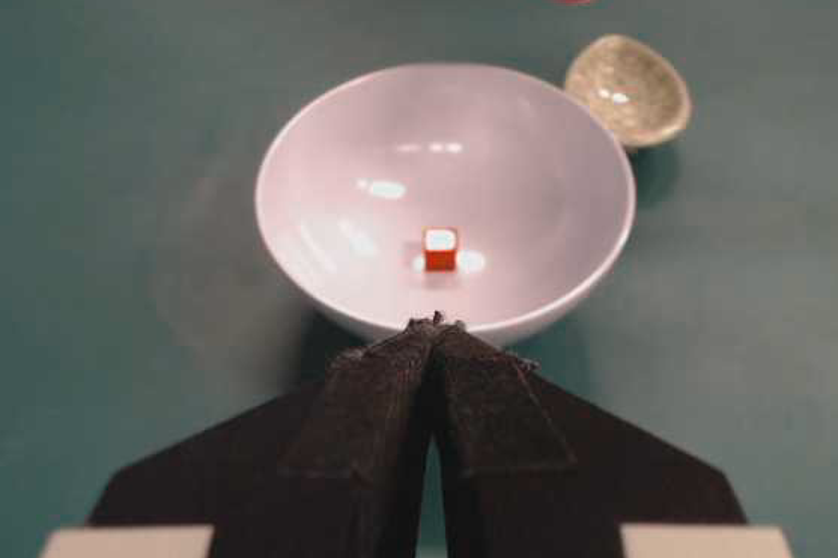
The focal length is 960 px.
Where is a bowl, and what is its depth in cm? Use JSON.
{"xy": [480, 152], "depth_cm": 30.8}
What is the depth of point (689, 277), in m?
0.31
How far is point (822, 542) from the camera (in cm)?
25.4
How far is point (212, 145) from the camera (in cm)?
35.8
